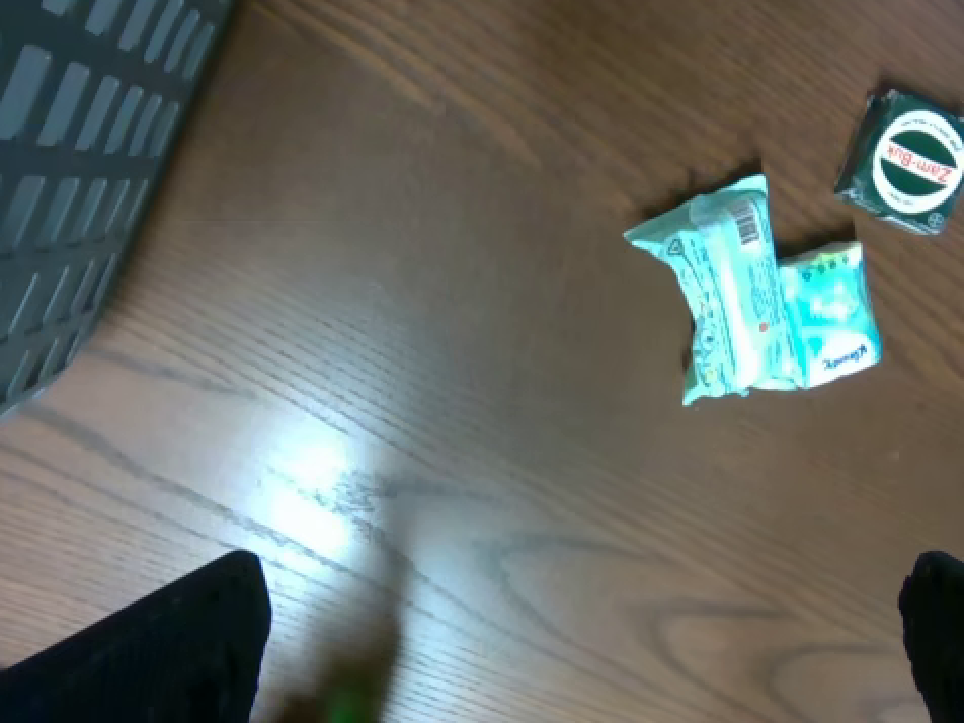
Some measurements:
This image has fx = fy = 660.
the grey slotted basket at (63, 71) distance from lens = 0.199 metres.
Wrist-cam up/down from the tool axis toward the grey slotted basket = Up.
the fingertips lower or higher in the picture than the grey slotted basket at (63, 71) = Lower.
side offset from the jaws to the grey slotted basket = 0.158 metres to the left.
